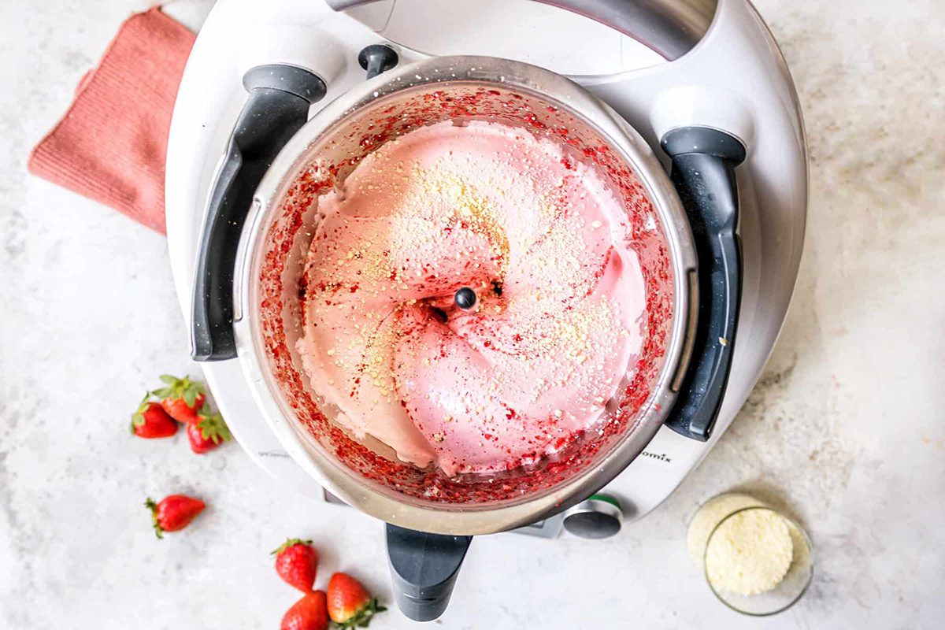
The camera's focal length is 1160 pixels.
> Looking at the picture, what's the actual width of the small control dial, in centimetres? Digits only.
3.3
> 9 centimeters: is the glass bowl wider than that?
nope
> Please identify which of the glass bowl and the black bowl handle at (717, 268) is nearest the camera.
black bowl handle
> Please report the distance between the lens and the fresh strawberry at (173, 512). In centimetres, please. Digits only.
73.0
